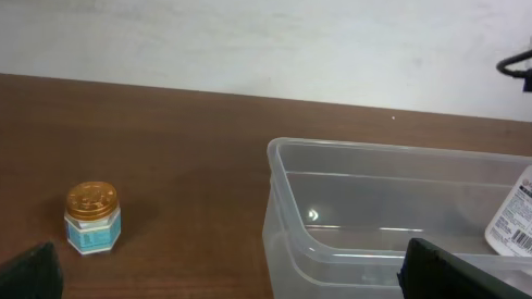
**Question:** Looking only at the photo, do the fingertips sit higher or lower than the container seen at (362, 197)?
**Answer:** lower

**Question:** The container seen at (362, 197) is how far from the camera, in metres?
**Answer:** 0.350 m

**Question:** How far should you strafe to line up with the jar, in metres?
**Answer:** left by 0.110 m

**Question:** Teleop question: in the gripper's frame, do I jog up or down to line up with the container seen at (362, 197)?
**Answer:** down

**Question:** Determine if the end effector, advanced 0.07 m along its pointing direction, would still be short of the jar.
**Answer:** yes

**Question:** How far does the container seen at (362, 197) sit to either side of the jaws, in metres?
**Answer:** right by 0.127 m

